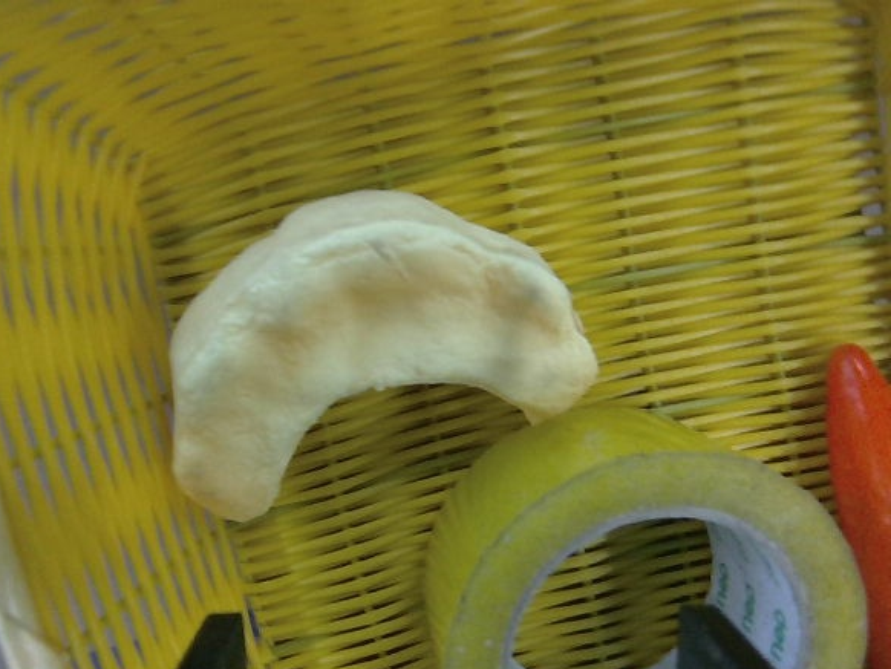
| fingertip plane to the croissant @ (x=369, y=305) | 2 cm |
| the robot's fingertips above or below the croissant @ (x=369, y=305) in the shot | below |
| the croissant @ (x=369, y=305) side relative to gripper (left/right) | left |
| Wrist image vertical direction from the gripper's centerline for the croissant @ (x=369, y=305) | up |
